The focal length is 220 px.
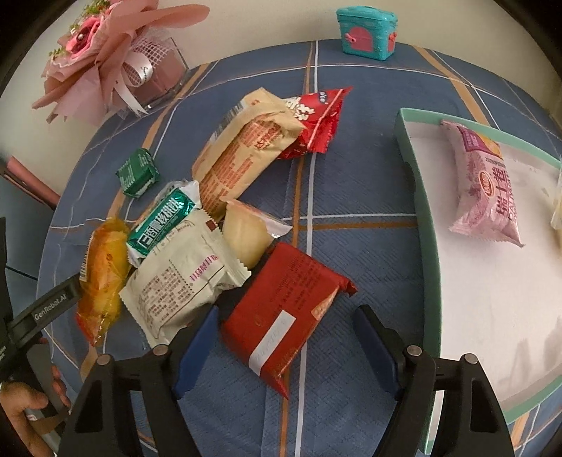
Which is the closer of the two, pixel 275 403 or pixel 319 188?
pixel 275 403

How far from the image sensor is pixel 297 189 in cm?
15.2

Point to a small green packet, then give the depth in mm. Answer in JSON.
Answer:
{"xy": [137, 172], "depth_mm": 174}

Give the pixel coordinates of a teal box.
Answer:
(367,30)

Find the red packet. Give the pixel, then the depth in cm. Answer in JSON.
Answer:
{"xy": [281, 309], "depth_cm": 10.3}

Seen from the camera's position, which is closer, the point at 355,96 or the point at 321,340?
the point at 321,340

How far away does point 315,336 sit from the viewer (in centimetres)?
11.7

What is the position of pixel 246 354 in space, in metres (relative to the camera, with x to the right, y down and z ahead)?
(-0.019, 0.055, 0.099)

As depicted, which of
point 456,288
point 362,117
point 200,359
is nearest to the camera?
point 200,359

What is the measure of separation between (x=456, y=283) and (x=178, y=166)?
0.259 meters

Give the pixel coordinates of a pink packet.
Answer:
[488, 186]

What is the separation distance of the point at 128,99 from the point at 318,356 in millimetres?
398

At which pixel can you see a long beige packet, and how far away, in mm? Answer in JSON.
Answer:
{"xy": [242, 154], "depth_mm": 120}

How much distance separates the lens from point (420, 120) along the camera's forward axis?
124 millimetres

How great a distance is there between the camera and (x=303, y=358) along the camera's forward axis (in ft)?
0.374

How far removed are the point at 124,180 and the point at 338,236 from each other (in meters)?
0.222

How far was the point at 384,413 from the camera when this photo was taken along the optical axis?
9.0cm

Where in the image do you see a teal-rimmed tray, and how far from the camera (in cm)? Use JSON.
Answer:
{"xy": [407, 148], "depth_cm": 12.1}

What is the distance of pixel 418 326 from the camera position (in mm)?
104

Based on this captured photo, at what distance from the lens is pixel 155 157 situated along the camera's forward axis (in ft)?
0.693

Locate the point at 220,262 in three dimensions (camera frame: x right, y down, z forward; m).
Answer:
(-0.035, 0.008, 0.113)

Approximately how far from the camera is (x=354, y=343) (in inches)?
4.36

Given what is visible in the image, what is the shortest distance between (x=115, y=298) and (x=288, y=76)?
0.990ft
